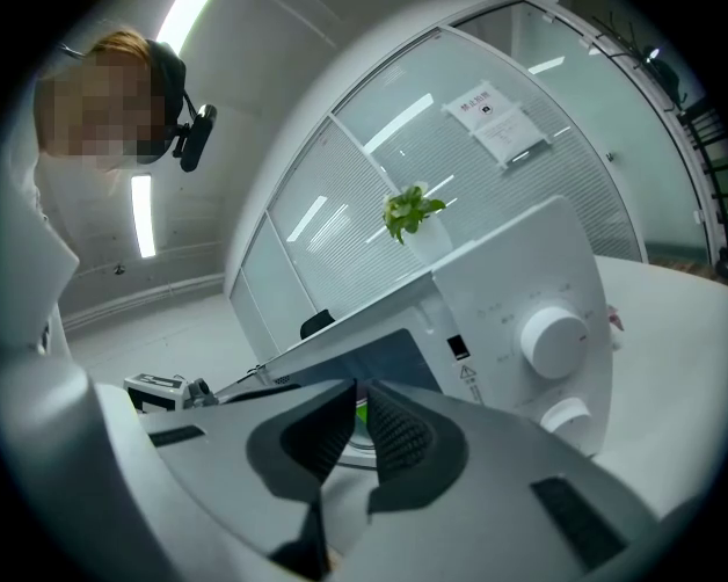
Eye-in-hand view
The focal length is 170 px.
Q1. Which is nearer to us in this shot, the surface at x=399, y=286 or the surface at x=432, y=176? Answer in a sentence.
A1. The surface at x=399, y=286 is nearer the lens.

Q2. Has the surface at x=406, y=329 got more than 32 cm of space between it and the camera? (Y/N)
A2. N

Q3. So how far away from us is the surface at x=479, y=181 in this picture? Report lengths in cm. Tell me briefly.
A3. Depth: 69 cm.

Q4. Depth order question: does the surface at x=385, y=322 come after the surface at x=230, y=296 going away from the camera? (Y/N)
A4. N

